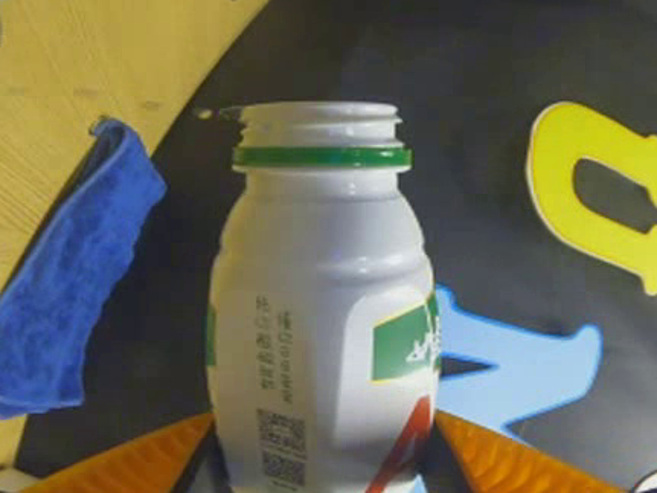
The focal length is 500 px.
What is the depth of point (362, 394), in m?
0.10
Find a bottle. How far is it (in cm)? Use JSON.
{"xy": [320, 278], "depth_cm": 9.6}
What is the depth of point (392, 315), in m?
0.10
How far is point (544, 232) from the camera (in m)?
0.56
